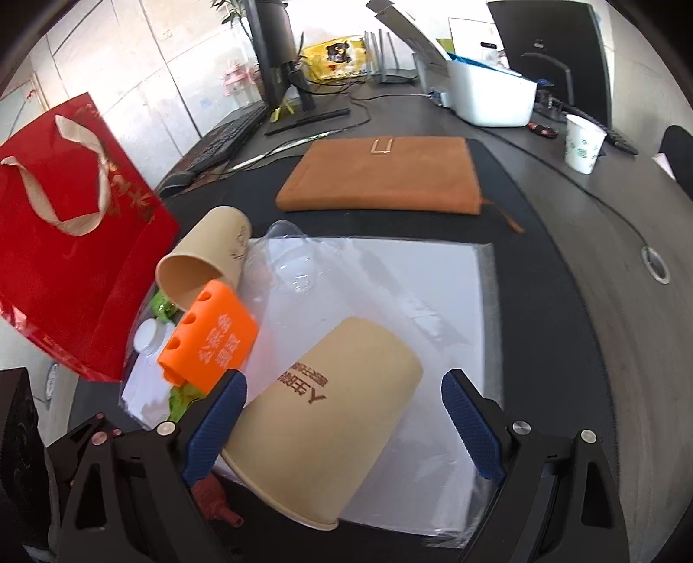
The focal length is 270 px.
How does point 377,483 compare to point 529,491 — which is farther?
point 377,483

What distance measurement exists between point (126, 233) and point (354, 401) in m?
0.338

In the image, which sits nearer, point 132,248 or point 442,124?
point 132,248

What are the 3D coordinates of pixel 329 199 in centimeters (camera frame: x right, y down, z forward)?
(-1.2, -10.2, 25.9)

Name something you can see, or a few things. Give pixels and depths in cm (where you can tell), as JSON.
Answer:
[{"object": "white paper cup", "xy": [582, 143]}, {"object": "red gift bag", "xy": [73, 225]}, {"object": "brown suede case", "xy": [381, 173], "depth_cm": 25.9}, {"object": "white bin", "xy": [489, 95], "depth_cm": 30.2}, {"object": "keyboard", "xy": [225, 138], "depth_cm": 52.2}, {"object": "clear plastic cup", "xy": [290, 256]}]

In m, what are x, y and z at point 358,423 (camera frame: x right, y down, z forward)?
(0.007, 0.048, 0.096)

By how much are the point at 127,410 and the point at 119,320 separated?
105mm

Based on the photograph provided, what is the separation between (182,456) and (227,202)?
374 mm

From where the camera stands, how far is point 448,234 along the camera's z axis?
0.714 ft

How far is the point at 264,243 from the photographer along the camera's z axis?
0.845ft

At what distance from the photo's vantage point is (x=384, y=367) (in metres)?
0.114

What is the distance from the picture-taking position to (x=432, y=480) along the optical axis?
119 millimetres

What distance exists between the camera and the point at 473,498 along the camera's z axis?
10.6 cm

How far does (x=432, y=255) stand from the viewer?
0.670 ft

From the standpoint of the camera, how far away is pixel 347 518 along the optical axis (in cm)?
11.6

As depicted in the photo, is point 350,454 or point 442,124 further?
point 442,124

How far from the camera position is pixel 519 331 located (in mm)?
156

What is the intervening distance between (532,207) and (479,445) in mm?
268
